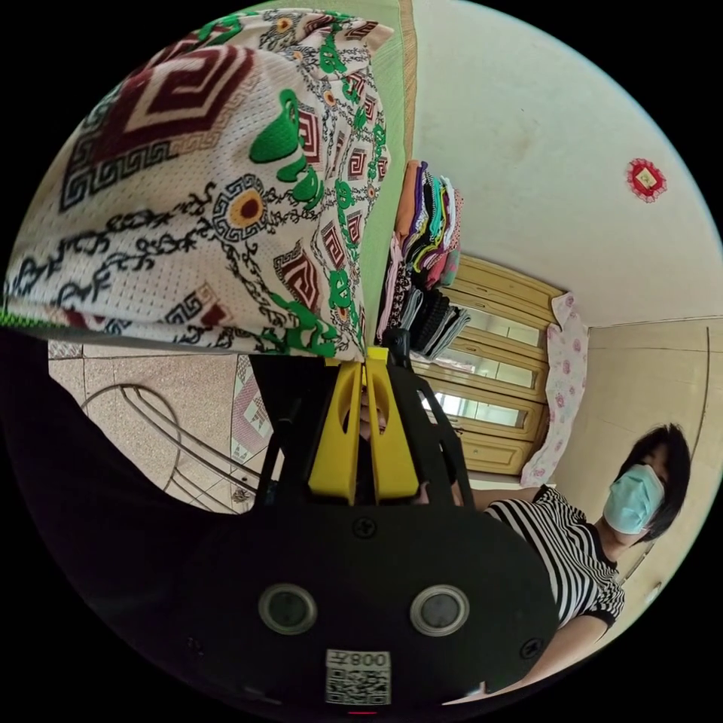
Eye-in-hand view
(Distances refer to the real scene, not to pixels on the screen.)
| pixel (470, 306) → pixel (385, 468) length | 2.35 metres. |
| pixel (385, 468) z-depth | 0.07 metres. |
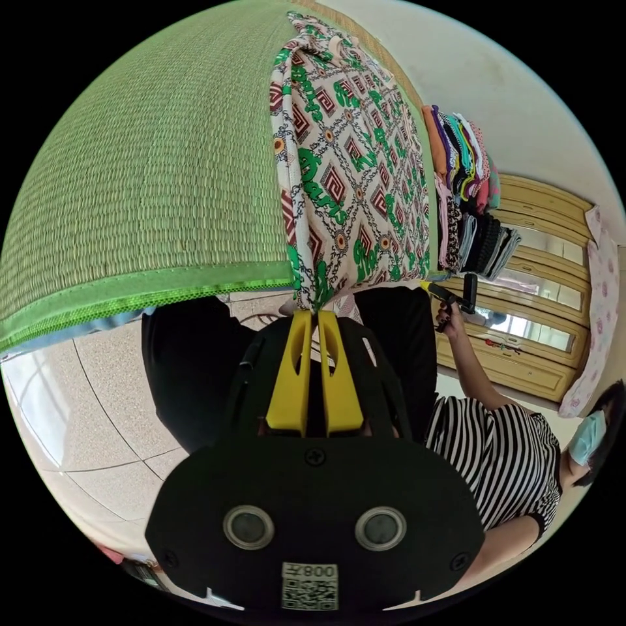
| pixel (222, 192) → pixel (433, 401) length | 0.79 metres. |
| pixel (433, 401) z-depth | 0.55 metres. |
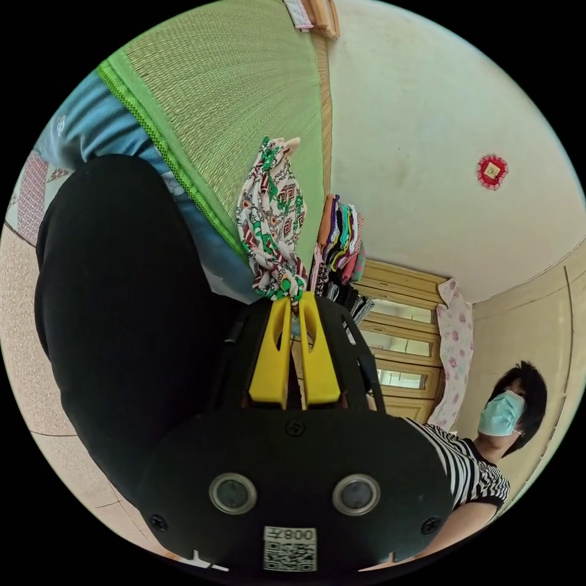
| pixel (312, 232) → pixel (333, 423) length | 1.23 metres. |
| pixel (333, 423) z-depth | 0.05 metres. |
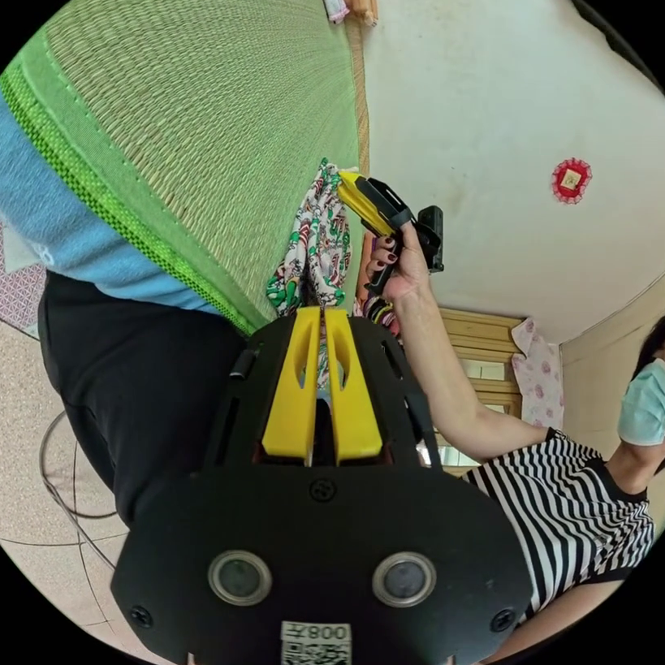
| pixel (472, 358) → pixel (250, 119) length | 2.74 metres. |
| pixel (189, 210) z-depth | 0.13 metres. |
